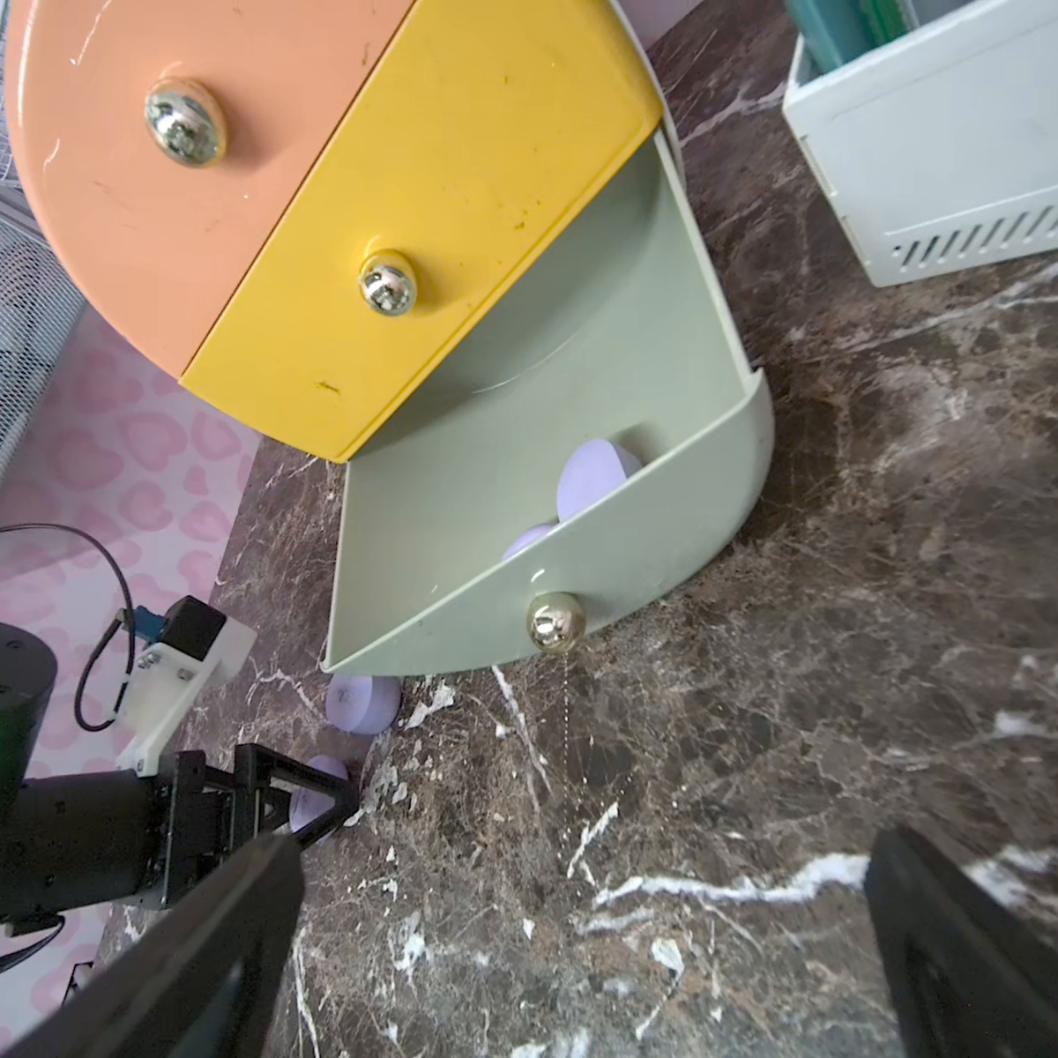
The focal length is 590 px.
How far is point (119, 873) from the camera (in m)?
0.28
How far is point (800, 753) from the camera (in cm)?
20.5
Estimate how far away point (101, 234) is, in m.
0.21
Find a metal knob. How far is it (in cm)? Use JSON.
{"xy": [185, 115], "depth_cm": 18.1}
